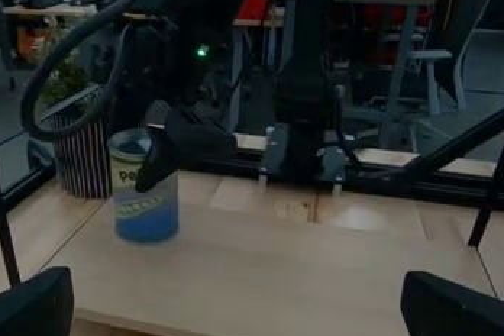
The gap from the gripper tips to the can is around 35 centimeters.
